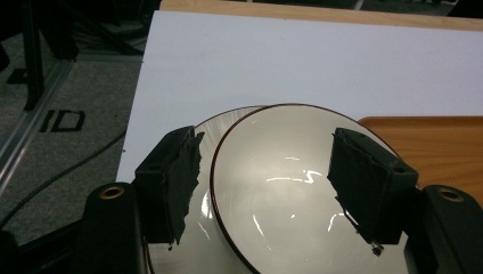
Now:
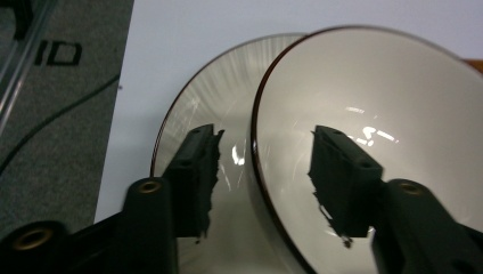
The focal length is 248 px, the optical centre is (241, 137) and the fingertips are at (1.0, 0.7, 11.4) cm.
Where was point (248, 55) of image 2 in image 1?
[221, 123]
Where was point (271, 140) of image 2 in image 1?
[233, 188]
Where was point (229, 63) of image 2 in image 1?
[206, 130]
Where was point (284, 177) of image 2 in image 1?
[245, 216]
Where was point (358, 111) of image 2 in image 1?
[299, 159]
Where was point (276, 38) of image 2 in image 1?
[240, 110]
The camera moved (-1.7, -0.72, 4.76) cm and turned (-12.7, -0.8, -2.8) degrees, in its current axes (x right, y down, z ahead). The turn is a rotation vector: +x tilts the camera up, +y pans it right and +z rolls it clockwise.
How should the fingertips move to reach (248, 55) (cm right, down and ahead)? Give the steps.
In image 1: (221, 123)
Lens distortion: small
With the camera's turn undone = (221, 123) rotated by (12.7, 0.8, 2.8) degrees = (226, 65)
Disparity in x = 226 - 248 = -22 px
Pixels from centre = 226 - 241 = -15 px
Depth = (focal length · move right - pixels from centre · move ahead) / disparity = (248 · (-1.7) - (-15) · 4.76) / (-22) = (-421.6 - (-71.4)) / (-22) = -350.2 / (-22) = 15.9 cm
Right of the camera = (x - centre x) · depth / focal length = (248 - 241) · 15.9 / 248 = 0.4 cm
Down from the camera = (y - centre y) · depth / focal length = (55 - 137) · 15.9 / 248 = -5.3 cm
Offset = (right, down, depth) - fingertips = (0.4, -5.3, 15.9) - (1.0, 0.7, 11.4) = (-0.6, -6.0, 4.5) cm
Would the fingertips close on that exact spot? no
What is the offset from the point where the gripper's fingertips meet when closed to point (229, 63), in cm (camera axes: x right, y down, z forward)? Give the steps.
In image 1: (206, 130)
Lens distortion: small
With the camera's turn undone = (206, 130) rotated by (12.7, 0.8, 2.8) degrees = (210, 72)
Disparity in x = 210 - 229 = -19 px
Pixels from centre = 210 - 241 = -31 px
Depth = (focal length · move right - pixels from centre · move ahead) / disparity = (248 · (-1.7) - (-31) · 4.76) / (-19) = (-421.6 - (-147.56)) / (-19) = -274.04 / (-19) = 14.4 cm
Right of the camera = (x - centre x) · depth / focal length = (229 - 241) · 14.4 / 248 = -0.7 cm
Down from the camera = (y - centre y) · depth / focal length = (63 - 137) · 14.4 / 248 = -4.3 cm
Offset = (right, down, depth) - fingertips = (-0.7, -4.3, 14.4) - (1.0, 0.7, 11.4) = (-1.7, -5.0, 3.0) cm
Would the fingertips close on that exact spot? no
